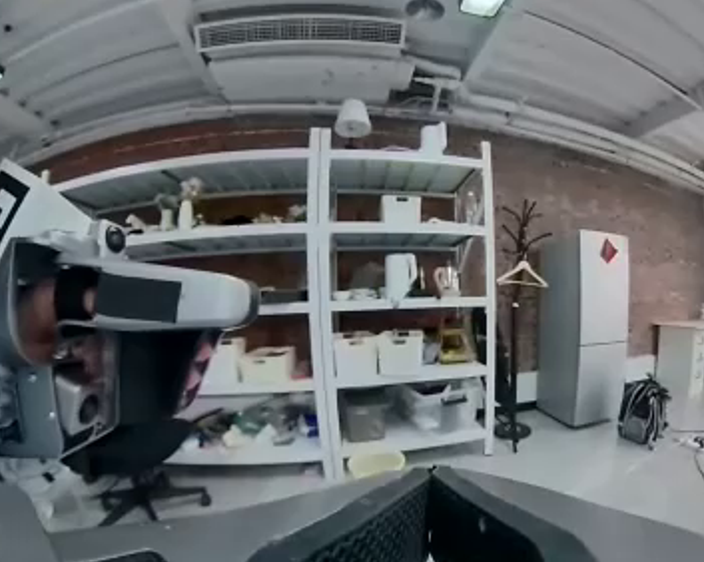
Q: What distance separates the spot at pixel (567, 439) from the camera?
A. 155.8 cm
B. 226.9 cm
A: A.
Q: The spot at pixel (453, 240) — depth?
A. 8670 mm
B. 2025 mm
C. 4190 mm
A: B.
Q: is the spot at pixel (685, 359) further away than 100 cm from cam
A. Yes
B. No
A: A.
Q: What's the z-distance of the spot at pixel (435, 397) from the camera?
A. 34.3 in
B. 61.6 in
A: B.
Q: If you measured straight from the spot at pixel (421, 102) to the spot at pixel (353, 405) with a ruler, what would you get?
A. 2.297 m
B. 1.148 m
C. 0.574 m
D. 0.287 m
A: A.
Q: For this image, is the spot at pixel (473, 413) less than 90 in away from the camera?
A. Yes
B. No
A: A.
